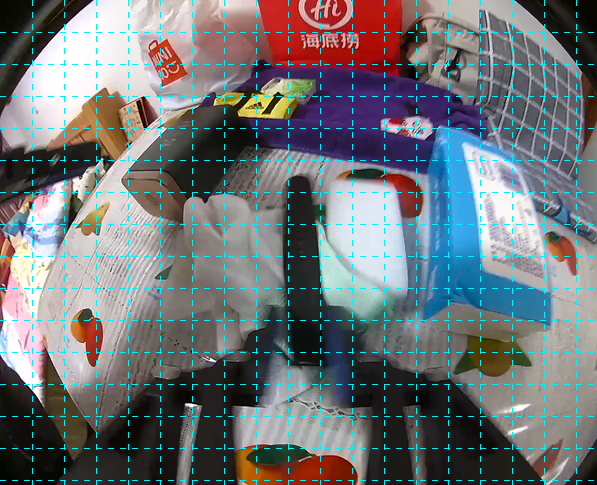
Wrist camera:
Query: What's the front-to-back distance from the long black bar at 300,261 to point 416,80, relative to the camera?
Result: Estimated 16 centimeters.
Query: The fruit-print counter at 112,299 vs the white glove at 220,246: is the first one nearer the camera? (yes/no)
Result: no
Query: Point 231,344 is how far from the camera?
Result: 13 centimeters.
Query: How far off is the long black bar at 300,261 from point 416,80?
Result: Somewhere around 41 centimeters.
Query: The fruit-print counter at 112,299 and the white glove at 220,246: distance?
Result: They're about 17 centimeters apart.
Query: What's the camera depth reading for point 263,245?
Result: 13 centimeters from the camera.
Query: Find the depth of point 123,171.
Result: Somewhere near 29 centimeters.
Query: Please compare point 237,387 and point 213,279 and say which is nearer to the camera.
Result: Point 237,387, it seems.
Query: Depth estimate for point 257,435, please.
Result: Roughly 11 centimeters.
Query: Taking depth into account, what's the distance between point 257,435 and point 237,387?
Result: roughly 9 centimeters
